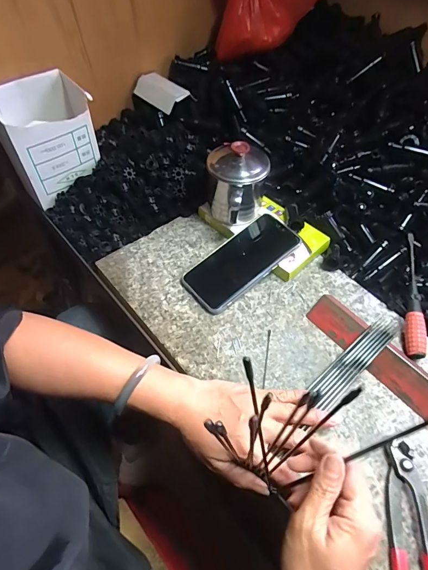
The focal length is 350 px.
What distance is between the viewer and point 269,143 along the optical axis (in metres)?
0.581

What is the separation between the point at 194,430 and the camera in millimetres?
334

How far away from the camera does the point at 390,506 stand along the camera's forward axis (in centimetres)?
31.5

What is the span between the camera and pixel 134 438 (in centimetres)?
76.1

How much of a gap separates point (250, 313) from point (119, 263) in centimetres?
19.6

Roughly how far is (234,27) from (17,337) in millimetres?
569

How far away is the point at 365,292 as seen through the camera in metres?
0.471

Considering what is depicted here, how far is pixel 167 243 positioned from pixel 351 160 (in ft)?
0.984

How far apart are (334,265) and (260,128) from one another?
10.51 inches

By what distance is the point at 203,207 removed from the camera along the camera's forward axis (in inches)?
21.24

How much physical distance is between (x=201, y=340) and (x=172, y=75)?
1.605 ft

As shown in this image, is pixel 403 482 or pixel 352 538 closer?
pixel 352 538

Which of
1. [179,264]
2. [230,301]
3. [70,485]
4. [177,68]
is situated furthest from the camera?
[177,68]

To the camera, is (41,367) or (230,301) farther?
(230,301)

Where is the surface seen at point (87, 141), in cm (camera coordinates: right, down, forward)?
(-18.8, -21.3, 53.3)

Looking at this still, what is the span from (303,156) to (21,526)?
21.84 inches

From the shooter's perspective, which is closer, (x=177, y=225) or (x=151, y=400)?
(x=151, y=400)

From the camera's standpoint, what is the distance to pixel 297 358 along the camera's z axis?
0.412 m

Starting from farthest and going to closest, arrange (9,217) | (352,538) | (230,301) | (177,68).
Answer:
1. (9,217)
2. (177,68)
3. (230,301)
4. (352,538)

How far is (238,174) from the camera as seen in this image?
45.9cm

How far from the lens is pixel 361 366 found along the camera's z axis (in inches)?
15.08

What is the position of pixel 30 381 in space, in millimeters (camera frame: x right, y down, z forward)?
(-171, 90, 324)

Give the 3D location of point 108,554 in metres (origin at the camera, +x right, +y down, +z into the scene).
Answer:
(-0.105, 0.268, 0.336)
